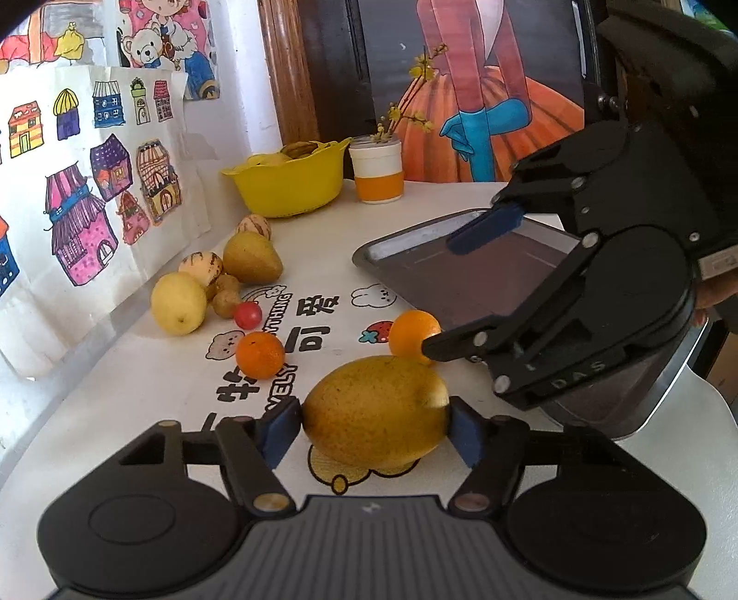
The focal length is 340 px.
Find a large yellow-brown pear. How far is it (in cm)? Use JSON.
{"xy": [376, 411], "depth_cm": 12.8}
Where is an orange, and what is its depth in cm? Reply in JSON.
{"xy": [413, 337], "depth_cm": 19.8}
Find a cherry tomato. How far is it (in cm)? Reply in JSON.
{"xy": [248, 316], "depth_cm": 26.7}
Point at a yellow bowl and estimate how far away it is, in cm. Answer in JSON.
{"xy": [288, 177], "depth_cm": 44.7}
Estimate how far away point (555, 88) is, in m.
0.659
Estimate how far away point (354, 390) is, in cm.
13.3
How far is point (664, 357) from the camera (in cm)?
16.1
